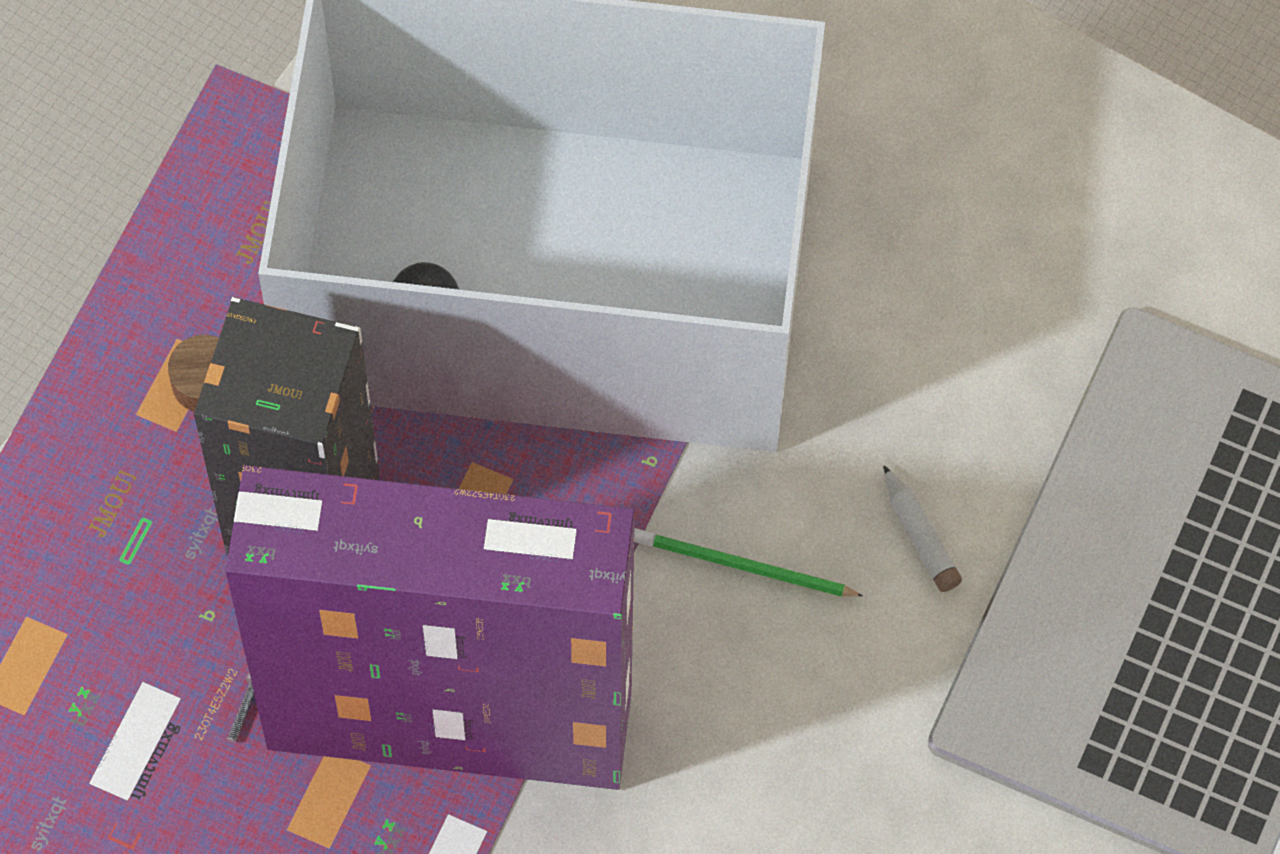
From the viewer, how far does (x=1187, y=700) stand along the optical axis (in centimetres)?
237.9

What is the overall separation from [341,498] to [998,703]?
1.502 ft

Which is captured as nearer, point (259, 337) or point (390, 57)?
point (259, 337)

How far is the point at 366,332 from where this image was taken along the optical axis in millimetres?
2362

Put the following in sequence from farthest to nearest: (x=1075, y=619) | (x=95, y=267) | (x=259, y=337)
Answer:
1. (x=95, y=267)
2. (x=1075, y=619)
3. (x=259, y=337)

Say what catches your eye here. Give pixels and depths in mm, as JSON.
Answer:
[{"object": "marker", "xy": [922, 533], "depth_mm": 2416}, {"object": "box", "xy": [283, 401], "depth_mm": 2231}]

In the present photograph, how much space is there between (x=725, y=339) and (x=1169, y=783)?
0.364 meters

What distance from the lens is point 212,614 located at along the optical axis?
94.74 inches

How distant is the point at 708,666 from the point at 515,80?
37.6cm

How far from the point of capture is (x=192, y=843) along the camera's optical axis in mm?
2351

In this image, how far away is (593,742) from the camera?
7.521ft

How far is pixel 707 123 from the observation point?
2.497 metres

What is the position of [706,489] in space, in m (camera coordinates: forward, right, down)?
(2.443, 0.040, 0.037)

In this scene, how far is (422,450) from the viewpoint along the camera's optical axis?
96.42 inches

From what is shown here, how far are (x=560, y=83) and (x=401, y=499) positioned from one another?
16.93 inches

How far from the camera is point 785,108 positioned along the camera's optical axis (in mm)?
2467

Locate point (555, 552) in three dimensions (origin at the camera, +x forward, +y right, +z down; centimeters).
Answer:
(211.7, -4.4, 6.5)

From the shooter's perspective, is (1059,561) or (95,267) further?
(95,267)
